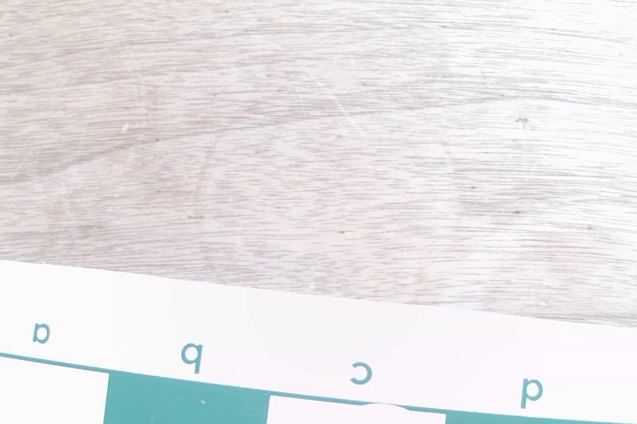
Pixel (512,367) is 0.0 cm above the table.
